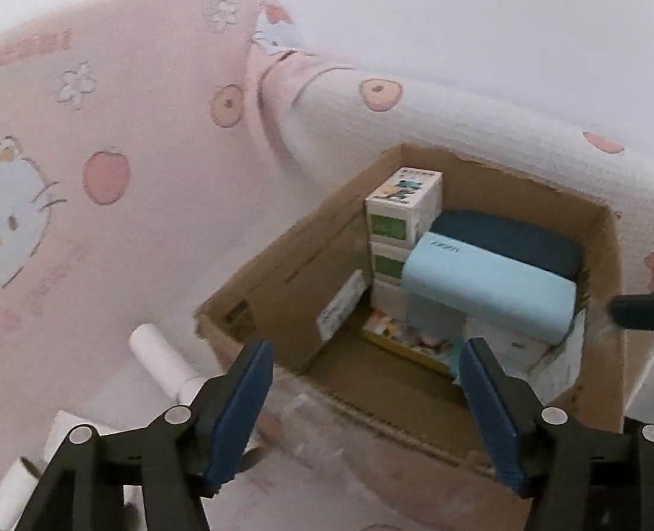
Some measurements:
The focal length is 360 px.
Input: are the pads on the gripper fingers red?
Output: no, they're blue
Input: Quick one: depth of the surface at <279, 524>? [m]
Output: The depth is 0.266 m.
Input: How much distance separates the camera from the dark blue case near <508, 238>? [m]
Output: The depth is 0.347 m.
Input: nearer the camera? the colourful flat box near <409, 341> or the open cardboard box near <273, 294>
Output: The open cardboard box is closer.
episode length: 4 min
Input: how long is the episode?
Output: 4 min
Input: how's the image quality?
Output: It's a bit soft and hazy, but the main objects are still clear.
Input: Say which is more distant from the camera: the point near <497, 130> or the light blue case near <489, 288>.
Output: That would be the point near <497, 130>.
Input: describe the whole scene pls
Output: An open cardboard box sits on pink and white fabric printed with cartoon cats and fruit, holding small white cartons and light and dark blue cases. Black gripper fingers with blue pads reach in from the bottom edge. Some white cylindrical items lie on the fabric to the left.
